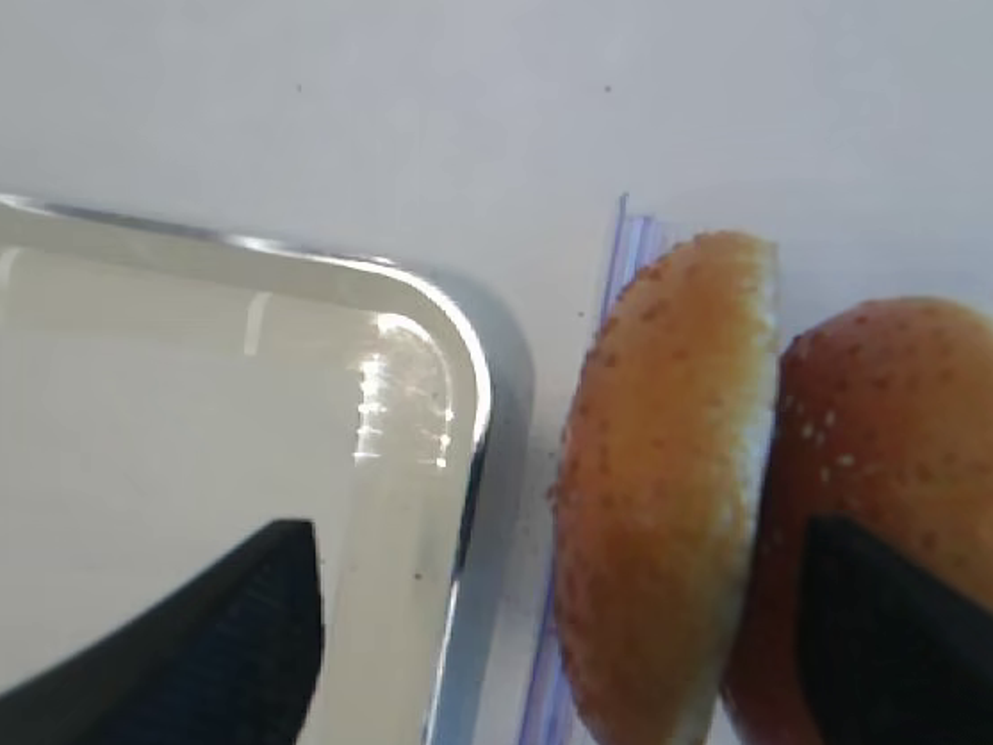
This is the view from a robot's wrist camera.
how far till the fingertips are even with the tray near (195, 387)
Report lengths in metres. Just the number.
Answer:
0.089
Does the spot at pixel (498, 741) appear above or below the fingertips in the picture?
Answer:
below
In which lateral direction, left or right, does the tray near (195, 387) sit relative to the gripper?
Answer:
left
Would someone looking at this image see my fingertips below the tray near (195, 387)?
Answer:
yes
